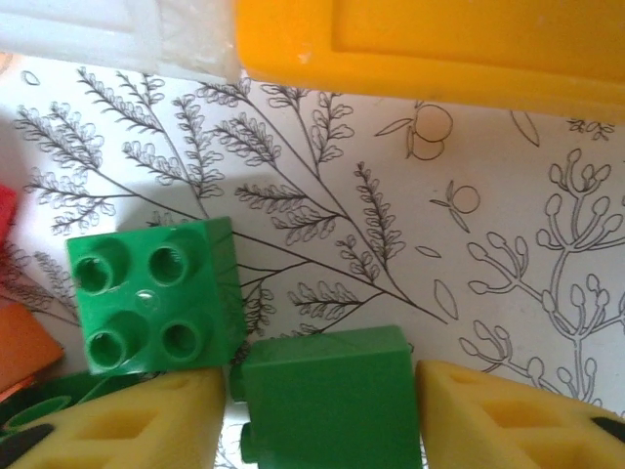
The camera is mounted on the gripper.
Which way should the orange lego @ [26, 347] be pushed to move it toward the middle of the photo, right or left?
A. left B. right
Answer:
B
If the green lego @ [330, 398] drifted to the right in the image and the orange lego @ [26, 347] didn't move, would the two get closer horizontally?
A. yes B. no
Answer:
B
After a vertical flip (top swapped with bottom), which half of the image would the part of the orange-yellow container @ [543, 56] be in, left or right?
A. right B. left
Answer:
A
